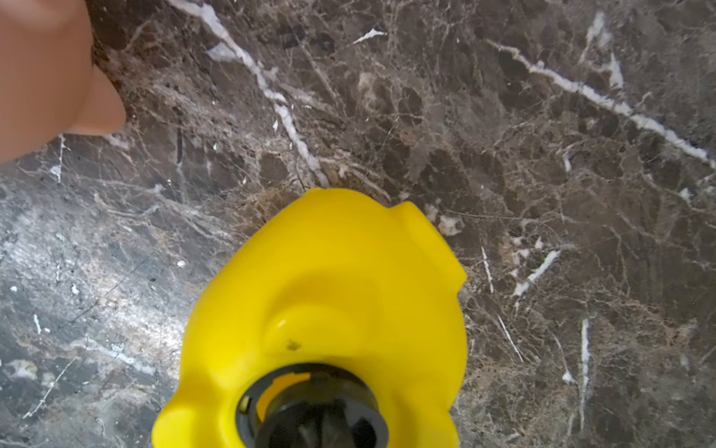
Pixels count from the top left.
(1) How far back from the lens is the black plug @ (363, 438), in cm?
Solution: Somewhere near 9 centimetres.
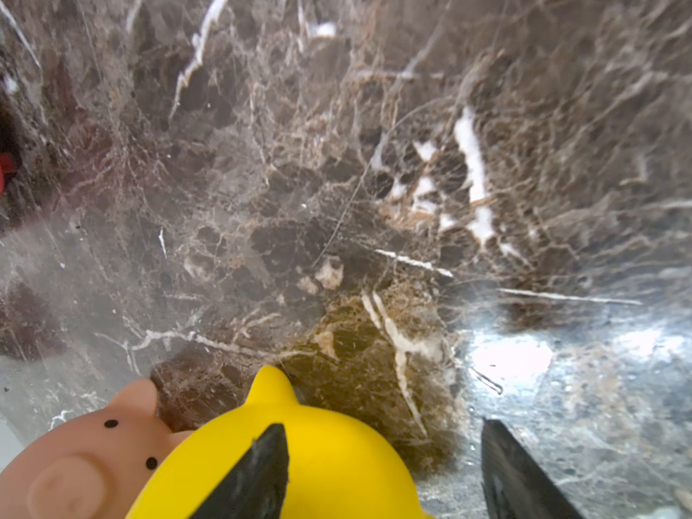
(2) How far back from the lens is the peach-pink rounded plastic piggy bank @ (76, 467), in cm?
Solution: Somewhere near 20 centimetres.
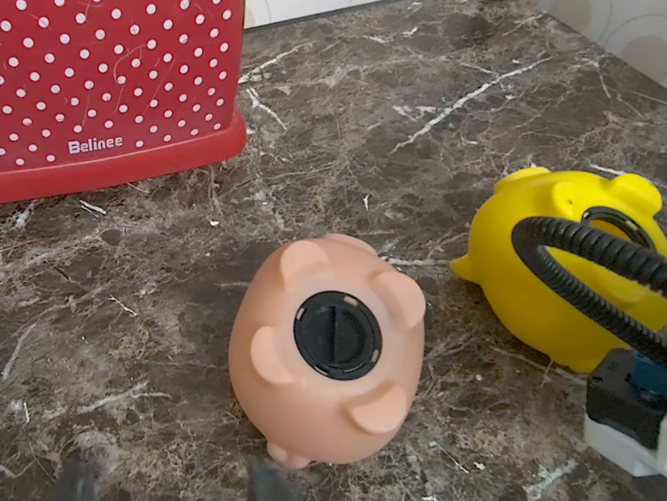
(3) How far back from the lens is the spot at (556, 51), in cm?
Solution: Somewhere near 70 centimetres.
